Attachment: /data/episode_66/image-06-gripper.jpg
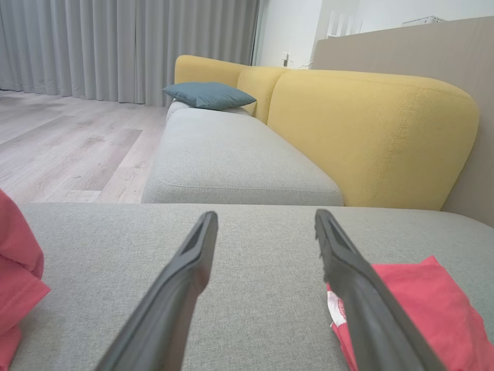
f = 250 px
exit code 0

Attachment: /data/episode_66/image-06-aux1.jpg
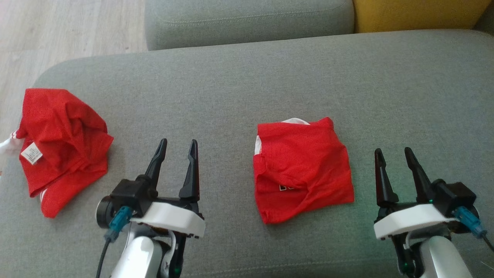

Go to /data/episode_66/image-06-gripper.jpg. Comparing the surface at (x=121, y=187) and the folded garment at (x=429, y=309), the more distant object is the surface at (x=121, y=187).
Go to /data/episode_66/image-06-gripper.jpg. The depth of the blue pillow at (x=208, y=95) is 1.65 m.
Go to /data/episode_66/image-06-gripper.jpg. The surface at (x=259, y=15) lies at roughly 3.25 m from the camera.
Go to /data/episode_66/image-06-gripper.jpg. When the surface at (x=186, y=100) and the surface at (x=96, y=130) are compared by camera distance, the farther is the surface at (x=96, y=130).
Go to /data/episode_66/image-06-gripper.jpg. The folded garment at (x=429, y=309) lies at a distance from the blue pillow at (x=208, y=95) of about 1.65 m.
